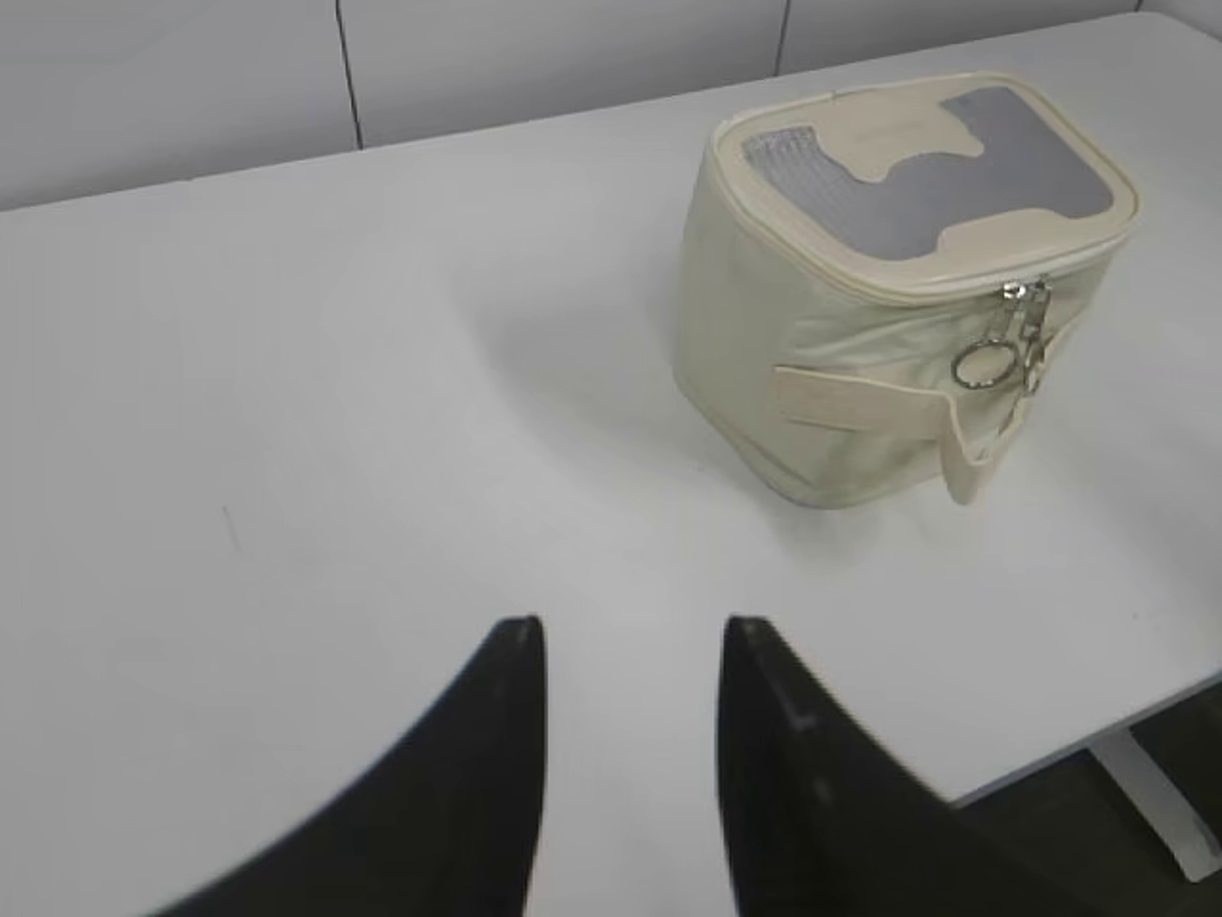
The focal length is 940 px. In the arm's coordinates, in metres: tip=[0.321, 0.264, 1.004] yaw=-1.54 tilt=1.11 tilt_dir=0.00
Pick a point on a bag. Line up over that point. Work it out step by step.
Bag: at (898, 287)
Where the gripper would land: below the image
Gap right in the image ~ 0.114 m
Gap up in the image ~ 0.235 m
Image right, in the arm's axes = (cos(yaw), sin(yaw)) = (cos(-1.54), sin(-1.54)) = (0.031, -1.000)
Image up, in the arm's axes = (-sin(yaw), cos(yaw)) = (1.000, 0.031)
Move = gap right * image right + gap up * image up = 0.114 * (0.031, -1.000) + 0.235 * (1.000, 0.031) = (0.239, -0.107) m
Target = tip + move = (0.321, 0.264) + (0.239, -0.107) = (0.560, 0.157) m
Distance to move = sqrt(0.239**2 + (-0.107)**2) = 0.262 m
Lined up already (within 0.02 m)? 0.262 >= 0.02, so no
